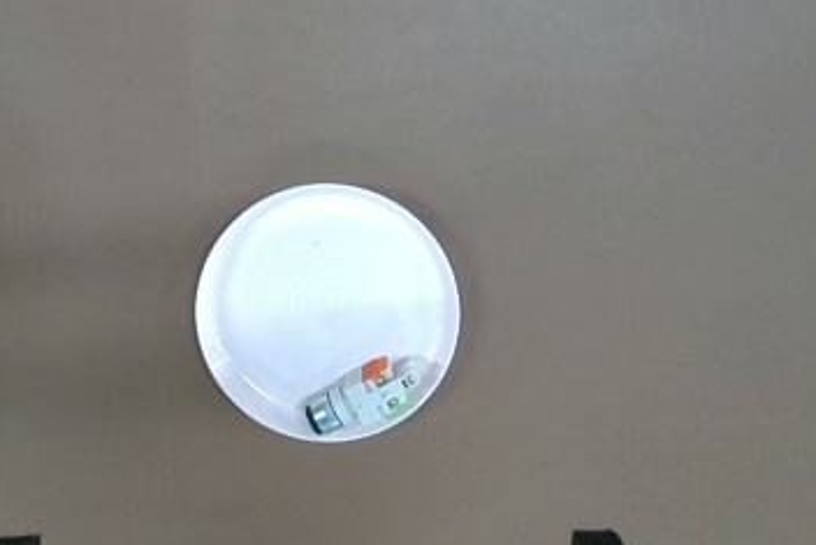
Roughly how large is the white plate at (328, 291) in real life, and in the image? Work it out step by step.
Physical span ≈ 18.5 cm
Edge pixels: (195, 313), (460, 313)
Span in the image = 460 − 195 = 265 px
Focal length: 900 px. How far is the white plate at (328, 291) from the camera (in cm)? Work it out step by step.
Distance = focal length × physical span ÷ span in the image = 900 × 18.5 ÷ 265 = 62.8 cm
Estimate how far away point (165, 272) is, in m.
0.640
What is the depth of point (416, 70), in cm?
61.6
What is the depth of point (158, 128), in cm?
62.6
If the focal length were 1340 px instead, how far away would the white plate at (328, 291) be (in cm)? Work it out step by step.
Distance = focal length × physical span ÷ span in the image = 1340 × 18.5 ÷ 265 = 93.5 cm
